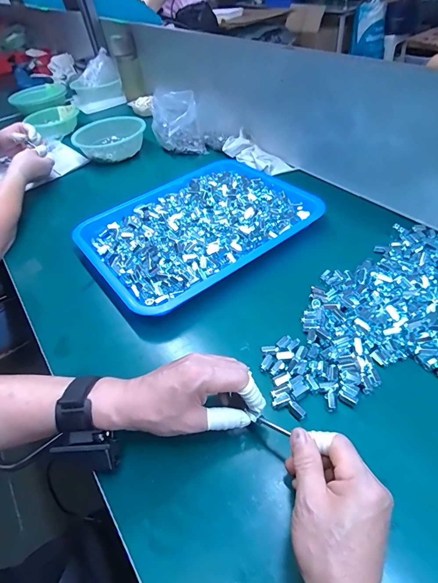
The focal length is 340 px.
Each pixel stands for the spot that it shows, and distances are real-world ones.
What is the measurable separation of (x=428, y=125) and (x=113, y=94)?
1.079 metres

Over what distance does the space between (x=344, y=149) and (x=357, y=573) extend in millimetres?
648

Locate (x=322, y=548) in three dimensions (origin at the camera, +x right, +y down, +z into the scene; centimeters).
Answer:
(7.5, 18.6, 24.8)

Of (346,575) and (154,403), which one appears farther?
(154,403)

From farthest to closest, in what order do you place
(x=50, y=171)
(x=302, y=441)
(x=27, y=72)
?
(x=27, y=72) → (x=50, y=171) → (x=302, y=441)

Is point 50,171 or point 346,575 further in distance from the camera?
point 50,171

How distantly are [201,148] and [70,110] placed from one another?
531 mm

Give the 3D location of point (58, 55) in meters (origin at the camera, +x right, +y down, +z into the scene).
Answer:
(-0.710, -1.044, 1.517)

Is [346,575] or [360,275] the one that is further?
[360,275]

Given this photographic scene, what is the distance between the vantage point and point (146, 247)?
0.563 m

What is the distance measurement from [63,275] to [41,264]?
60 millimetres

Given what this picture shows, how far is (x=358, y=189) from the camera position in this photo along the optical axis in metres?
0.659

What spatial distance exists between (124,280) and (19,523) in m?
0.972

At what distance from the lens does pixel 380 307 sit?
444 mm

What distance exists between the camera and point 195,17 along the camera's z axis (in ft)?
5.804

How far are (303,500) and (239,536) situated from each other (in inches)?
3.41

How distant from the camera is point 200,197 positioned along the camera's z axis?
633 mm

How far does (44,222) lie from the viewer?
0.789 meters

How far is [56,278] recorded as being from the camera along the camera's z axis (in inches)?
23.37

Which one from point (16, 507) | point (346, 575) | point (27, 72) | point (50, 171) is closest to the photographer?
point (346, 575)

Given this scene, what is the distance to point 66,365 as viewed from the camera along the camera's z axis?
1.518 feet

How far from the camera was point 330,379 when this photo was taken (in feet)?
1.317

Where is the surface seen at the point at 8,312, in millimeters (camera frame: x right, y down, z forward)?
(-507, 50, 824)
